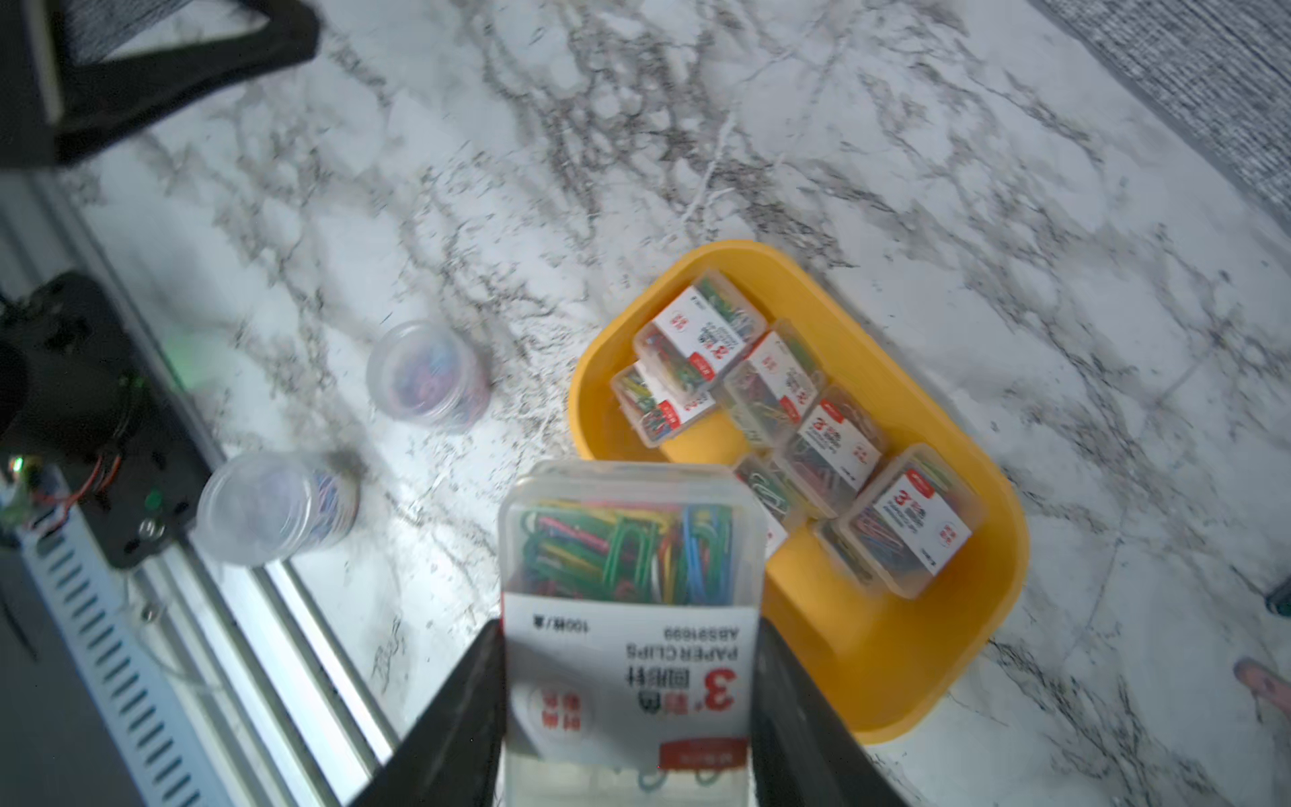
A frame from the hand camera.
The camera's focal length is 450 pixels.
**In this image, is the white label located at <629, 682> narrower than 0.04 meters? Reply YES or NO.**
YES

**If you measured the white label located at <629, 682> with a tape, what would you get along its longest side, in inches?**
about 1.8 inches

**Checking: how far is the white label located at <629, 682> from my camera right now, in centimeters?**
about 8.2 centimeters

